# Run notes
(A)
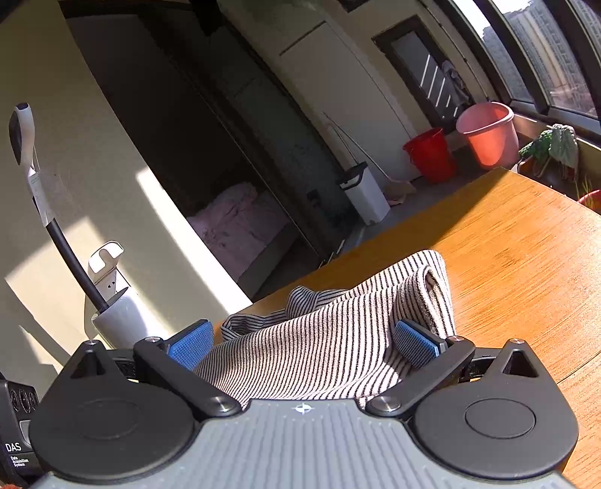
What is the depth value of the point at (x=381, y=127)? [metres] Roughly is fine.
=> 1.9 metres
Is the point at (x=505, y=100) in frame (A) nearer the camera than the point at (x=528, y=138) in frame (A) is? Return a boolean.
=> False
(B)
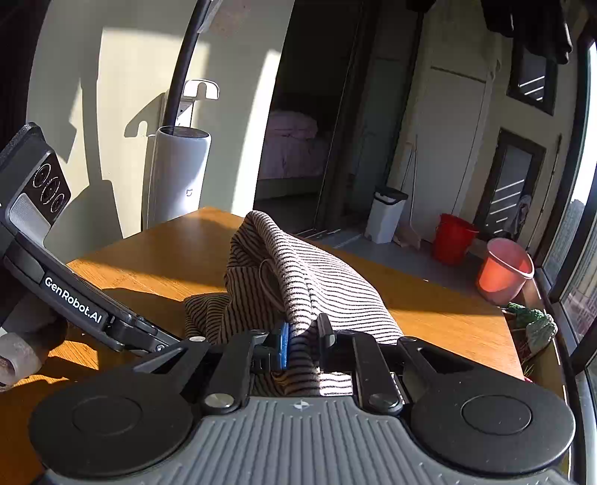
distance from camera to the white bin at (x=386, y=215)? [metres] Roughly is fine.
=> 1.8 metres
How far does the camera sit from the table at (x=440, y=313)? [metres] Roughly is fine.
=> 0.3 metres
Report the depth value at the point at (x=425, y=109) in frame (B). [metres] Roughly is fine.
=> 1.9 metres
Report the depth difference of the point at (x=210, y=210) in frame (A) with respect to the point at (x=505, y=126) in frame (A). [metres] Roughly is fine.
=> 0.6 metres
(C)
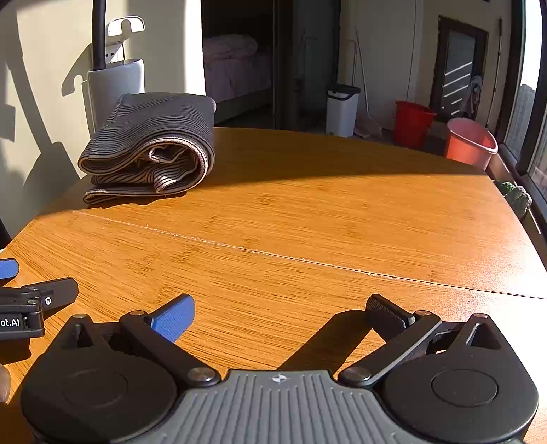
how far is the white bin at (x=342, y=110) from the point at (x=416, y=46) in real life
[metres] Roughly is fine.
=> 0.9 metres
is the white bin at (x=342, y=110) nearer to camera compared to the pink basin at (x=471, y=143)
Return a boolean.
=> False
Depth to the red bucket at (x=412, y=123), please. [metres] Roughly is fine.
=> 1.6 metres
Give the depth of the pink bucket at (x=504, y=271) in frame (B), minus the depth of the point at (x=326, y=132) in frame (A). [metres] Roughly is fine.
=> -0.7 metres
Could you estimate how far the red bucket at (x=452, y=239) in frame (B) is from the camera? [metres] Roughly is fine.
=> 1.8 metres
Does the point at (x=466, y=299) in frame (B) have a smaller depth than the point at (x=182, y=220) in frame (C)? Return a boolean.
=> False
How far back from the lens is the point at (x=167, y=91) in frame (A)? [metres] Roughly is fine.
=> 1.4 metres
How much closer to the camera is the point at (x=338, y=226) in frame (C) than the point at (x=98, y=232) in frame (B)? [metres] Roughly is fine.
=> 0.3 metres
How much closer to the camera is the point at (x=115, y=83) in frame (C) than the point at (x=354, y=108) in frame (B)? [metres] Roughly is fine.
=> 1.1 metres
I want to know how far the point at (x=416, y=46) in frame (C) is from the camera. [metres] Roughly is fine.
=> 1.5 metres
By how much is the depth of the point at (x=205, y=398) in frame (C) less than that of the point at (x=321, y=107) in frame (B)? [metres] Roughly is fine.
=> 1.9 metres
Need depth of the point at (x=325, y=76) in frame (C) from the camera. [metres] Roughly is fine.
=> 1.9 metres
